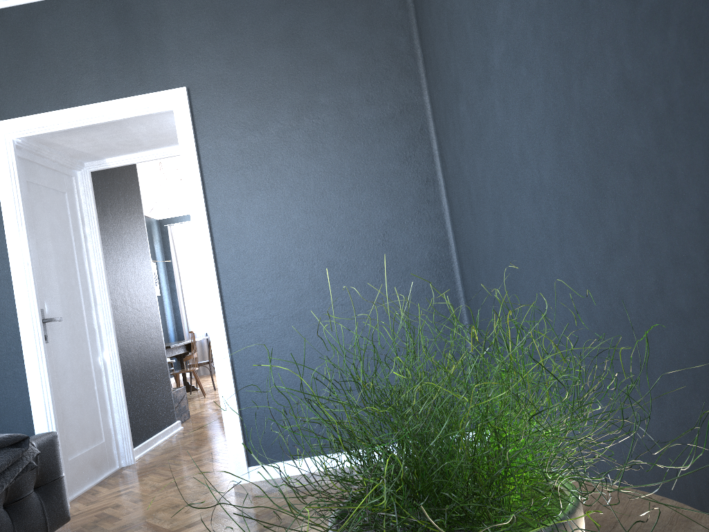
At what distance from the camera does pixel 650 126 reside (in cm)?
95

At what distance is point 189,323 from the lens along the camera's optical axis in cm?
1113

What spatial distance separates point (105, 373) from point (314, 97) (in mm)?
2488

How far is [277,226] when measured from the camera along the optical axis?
138 inches

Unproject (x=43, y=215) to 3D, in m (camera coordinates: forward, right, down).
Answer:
(3.99, -2.02, -0.39)

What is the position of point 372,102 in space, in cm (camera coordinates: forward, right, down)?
(350, 10, -99)

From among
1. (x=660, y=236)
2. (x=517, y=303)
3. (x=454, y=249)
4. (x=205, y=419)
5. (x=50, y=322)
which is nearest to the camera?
(x=660, y=236)

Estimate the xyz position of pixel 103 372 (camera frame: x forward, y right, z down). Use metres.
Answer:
(4.39, -1.80, 0.69)

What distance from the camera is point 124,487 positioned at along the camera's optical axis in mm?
3816

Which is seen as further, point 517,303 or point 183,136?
point 183,136

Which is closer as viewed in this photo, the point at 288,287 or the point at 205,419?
the point at 288,287

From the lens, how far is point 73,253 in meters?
4.28

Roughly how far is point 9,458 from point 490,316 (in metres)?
1.99

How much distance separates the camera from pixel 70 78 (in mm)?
3583

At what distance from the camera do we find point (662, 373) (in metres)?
1.06

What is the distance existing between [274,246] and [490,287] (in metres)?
1.40

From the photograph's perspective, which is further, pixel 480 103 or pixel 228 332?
pixel 228 332

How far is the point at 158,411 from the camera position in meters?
5.25

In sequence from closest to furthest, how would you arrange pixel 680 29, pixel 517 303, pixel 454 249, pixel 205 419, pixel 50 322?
pixel 680 29
pixel 517 303
pixel 454 249
pixel 50 322
pixel 205 419

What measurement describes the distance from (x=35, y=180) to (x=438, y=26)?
2743mm

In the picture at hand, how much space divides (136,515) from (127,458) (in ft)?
4.46

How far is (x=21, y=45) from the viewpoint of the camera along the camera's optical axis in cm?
360

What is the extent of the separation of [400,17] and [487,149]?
1.68m
